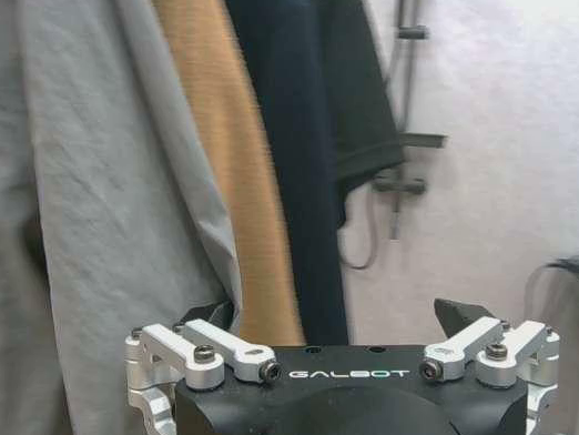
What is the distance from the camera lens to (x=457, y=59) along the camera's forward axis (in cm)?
150.7

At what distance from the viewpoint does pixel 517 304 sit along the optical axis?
61.55 inches

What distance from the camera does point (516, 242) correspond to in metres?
1.538

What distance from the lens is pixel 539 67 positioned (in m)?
1.446

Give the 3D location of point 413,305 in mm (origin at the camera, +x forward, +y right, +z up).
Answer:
(1656, 473, -337)

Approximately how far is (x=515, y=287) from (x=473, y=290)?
148 millimetres

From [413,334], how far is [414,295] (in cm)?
15.3

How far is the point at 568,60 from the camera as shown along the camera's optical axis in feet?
4.664

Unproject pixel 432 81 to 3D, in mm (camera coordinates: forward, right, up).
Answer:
(1537, 514, 490)

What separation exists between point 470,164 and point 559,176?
0.997ft

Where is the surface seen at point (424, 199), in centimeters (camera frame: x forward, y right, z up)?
(159.6, 50.0, 6.8)

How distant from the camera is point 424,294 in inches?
64.58

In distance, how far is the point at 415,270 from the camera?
64.45 inches

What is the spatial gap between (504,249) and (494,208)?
0.509 feet

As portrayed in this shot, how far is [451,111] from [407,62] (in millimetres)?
236

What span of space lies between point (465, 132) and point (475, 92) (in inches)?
5.65

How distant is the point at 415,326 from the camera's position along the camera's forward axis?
166.5 cm

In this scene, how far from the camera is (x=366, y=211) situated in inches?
65.05
